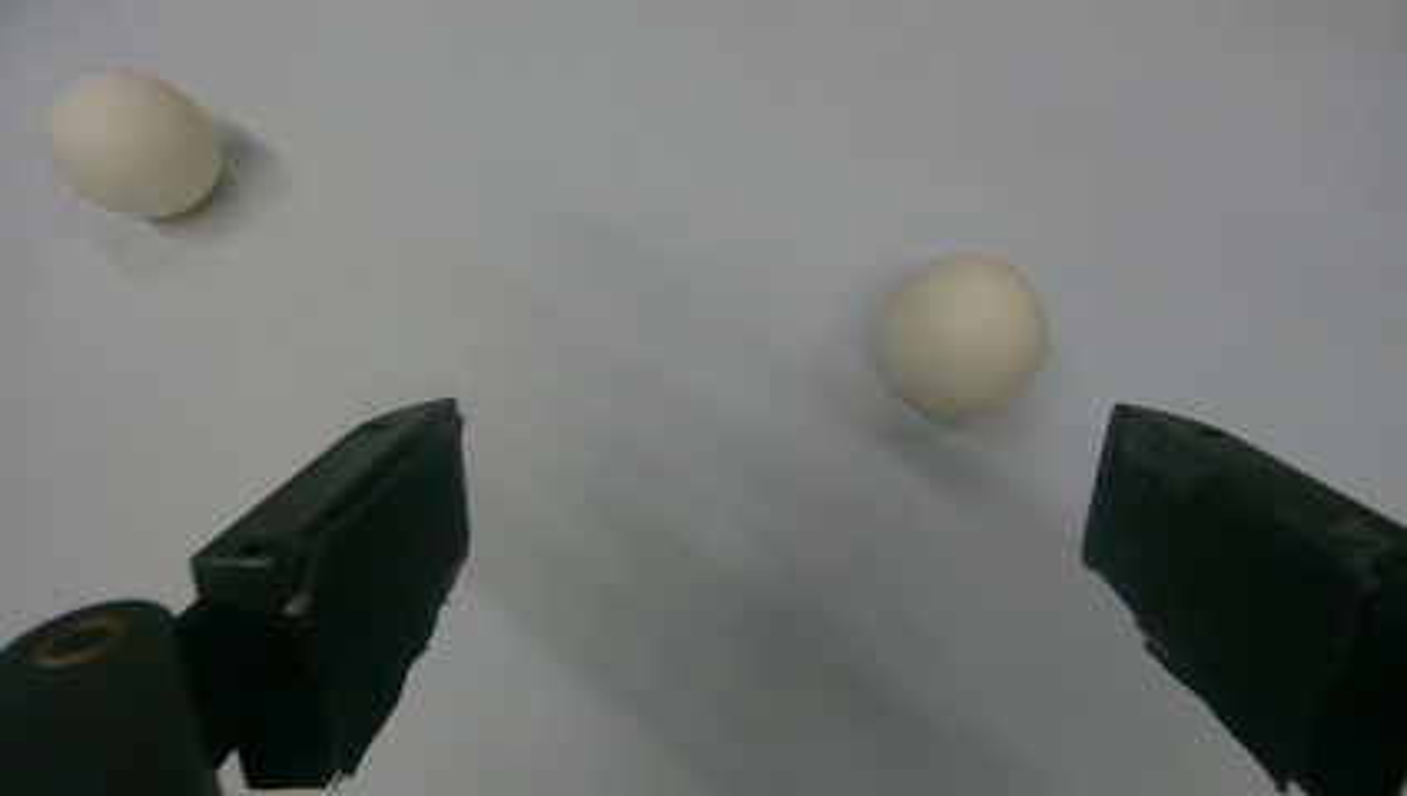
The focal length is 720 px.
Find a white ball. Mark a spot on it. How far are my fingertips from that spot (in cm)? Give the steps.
Where the fingertips would meet: at (759, 439), depth: about 11.2 cm
White ball: at (134, 140), depth: about 19.3 cm
Ahead = object depth - fingertip depth = 19.3 - 11.2 = 8.1 cm
Right of the fingertips: about -16.2 cm
Down from the fingertips: about -7.6 cm
Distance = sqrt(ahead^2 + right^2 + down^2) = sqrt(8.1^2 + (-16.2)^2 + (-7.6)^2) = 19.6 cm
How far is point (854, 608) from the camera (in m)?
0.173
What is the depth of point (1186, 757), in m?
0.159
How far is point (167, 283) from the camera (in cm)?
21.3
